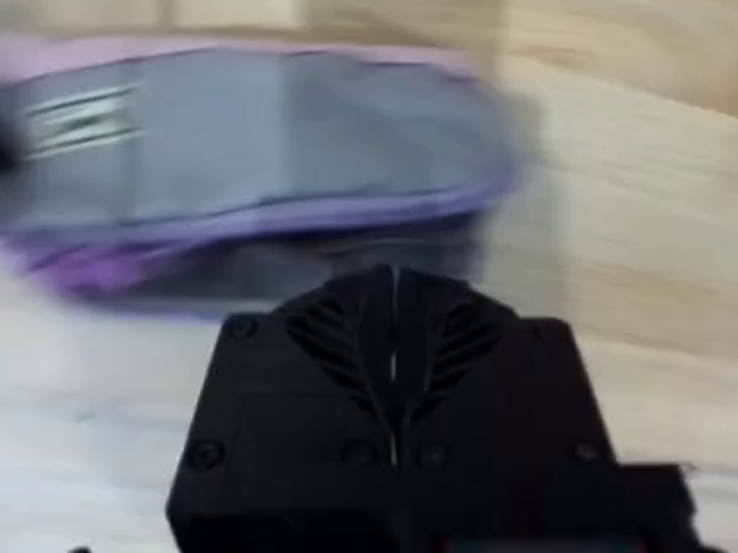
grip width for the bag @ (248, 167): 103 millimeters.
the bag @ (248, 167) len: 175 millimeters.
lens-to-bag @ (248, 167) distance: 217 millimeters.
